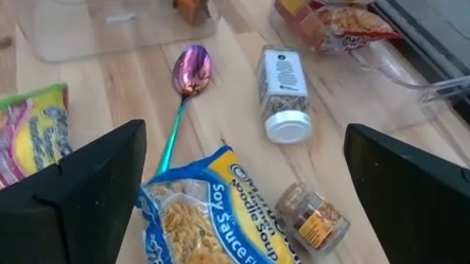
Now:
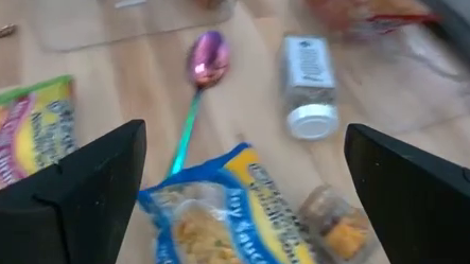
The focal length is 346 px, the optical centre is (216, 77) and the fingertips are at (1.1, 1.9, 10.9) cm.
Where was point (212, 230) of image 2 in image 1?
[197, 220]
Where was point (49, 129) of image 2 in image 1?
[46, 133]
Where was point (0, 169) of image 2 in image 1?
[0, 169]
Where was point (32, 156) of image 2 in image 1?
[31, 157]
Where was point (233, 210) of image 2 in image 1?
[216, 203]
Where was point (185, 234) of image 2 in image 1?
[172, 225]
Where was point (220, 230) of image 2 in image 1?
[204, 221]
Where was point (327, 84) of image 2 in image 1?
[301, 93]
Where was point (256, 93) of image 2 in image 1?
[237, 102]
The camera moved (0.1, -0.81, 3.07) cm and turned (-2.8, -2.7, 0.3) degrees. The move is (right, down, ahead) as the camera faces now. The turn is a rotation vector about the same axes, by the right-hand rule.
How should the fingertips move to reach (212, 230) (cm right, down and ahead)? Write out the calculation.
Same point in image 1: (197, 220)
Lens distortion: small
With the camera's turn undone = (197, 220) rotated by (2.8, 2.7, -0.3) degrees = (214, 200)
Parallax in y = 200 - 230 = -30 px
Pixels from centre = 200 - 77 = 123 px
Depth = (focal length * move down - pixels from centre * move ahead) / parallax = (346 * (-0.81) - 123 * 3.07) / (-30) = (-280.26 - 377.61) / (-30) = -657.87 / (-30) = 21.9 cm
Right of the camera = (x - centre x) * depth / focal length = (212 - 216) * 21.9 / 346 = -0.3 cm
Down from the camera = (y - centre y) * depth / focal length = (230 - 77) * 21.9 / 346 = 9.7 cm
Offset = (right, down, depth) - fingertips = (-0.3, 9.7, 21.9) - (1.1, 1.9, 10.9) = (-1.4, 7.8, 11.0) cm
Between the fingers? no
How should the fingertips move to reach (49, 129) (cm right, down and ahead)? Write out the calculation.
Same point in image 1: (46, 133)
Lens distortion: small
With the camera's turn undone = (46, 133) rotated by (2.8, 2.7, -0.3) degrees = (67, 116)
Parallax in x = 67 - 49 = 18 px
Pixels from centre = 67 - 216 = -149 px
Depth = (focal length * move right - pixels from centre * move ahead) / parallax = (346 * 0.1 - (-149) * 3.07) / 18 = (34.6 - (-457.43)) / 18 = 492.03 / 18 = 27.3 cm
Right of the camera = (x - centre x) * depth / focal length = (49 - 216) * 27.3 / 346 = -13.2 cm
Down from the camera = (y - centre y) * depth / focal length = (129 - 77) * 27.3 / 346 = 4.1 cm
Offset = (right, down, depth) - fingertips = (-13.2, 4.1, 27.3) - (1.1, 1.9, 10.9) = (-14.3, 2.2, 16.4) cm
Between the fingers? no
